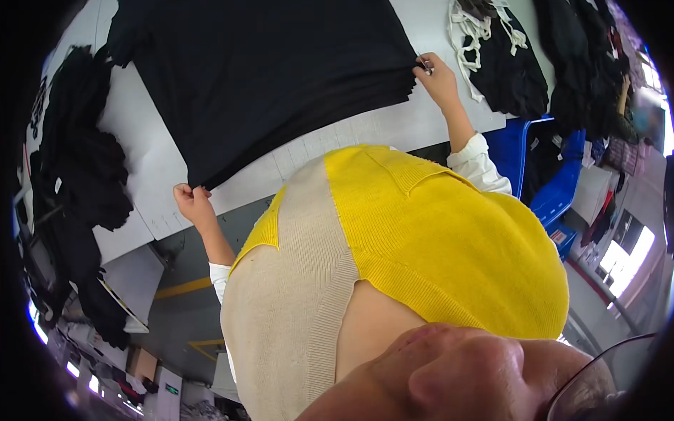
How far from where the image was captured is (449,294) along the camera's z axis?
0.148m

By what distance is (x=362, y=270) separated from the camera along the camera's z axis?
177 millimetres

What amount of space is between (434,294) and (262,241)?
17.7 cm

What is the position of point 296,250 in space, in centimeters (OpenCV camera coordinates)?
(-4.0, 4.0, 21.0)

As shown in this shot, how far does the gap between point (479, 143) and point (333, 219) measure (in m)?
0.317

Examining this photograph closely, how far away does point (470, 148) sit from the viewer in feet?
1.072

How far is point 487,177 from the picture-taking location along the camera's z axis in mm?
315

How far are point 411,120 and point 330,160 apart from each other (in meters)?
0.294

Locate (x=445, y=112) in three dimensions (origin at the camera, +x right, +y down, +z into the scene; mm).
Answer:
(202, -183, 343)

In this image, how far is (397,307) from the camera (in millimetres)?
152

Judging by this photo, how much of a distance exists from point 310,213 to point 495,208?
191 mm

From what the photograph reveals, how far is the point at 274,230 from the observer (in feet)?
0.751

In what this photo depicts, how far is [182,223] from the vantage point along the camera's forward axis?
512mm

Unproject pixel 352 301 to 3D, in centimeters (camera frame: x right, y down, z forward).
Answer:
(1.1, 7.3, 16.5)

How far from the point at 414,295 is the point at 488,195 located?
0.131 metres

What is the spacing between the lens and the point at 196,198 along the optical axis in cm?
33.9

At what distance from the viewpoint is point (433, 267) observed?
0.165 metres

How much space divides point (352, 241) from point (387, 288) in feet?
0.189
